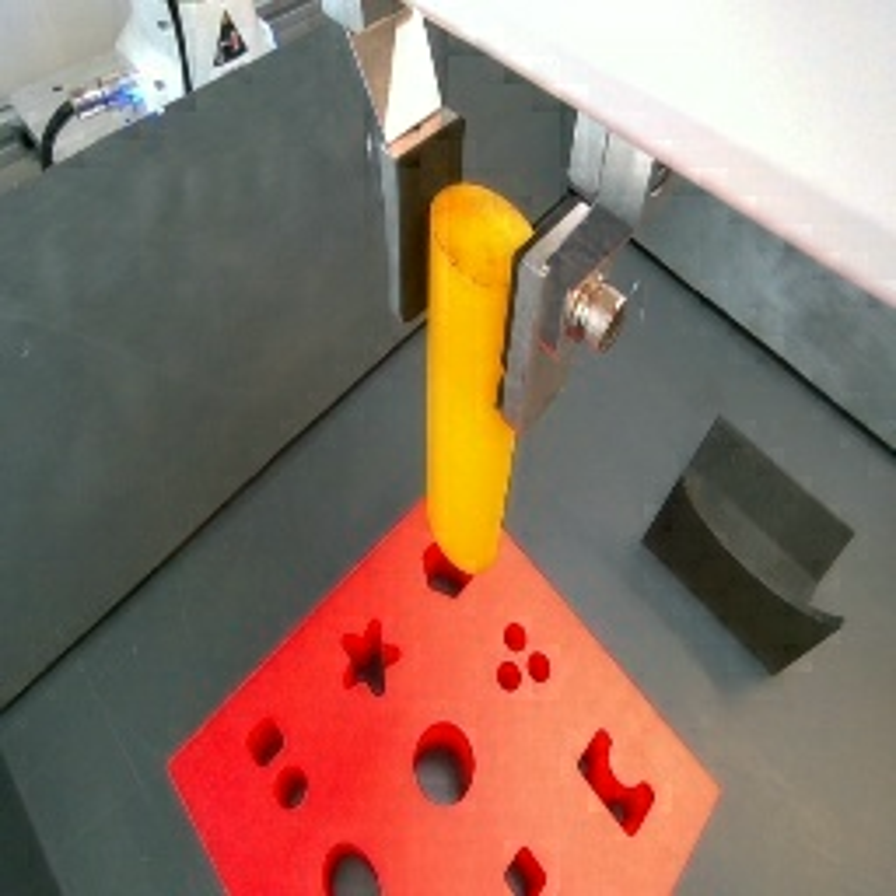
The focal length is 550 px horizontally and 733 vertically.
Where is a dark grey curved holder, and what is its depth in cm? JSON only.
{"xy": [747, 533], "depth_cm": 45.2}
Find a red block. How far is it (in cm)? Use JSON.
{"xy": [449, 736], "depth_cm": 34.2}
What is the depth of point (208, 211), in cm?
40.2
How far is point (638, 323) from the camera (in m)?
0.557
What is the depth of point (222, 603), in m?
0.399
